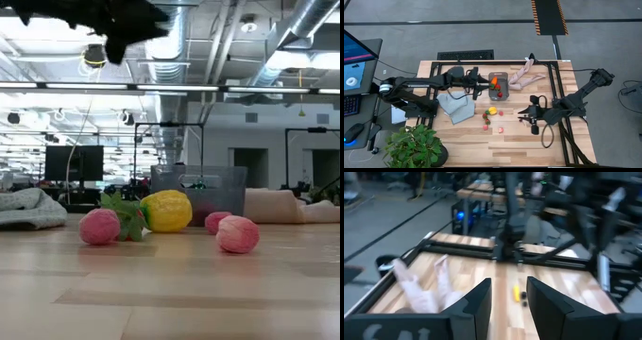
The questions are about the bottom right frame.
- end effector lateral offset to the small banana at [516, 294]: Right by 59 millimeters.
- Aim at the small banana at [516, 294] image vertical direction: Down.
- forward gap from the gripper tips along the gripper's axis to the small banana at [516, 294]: 316 millimeters.
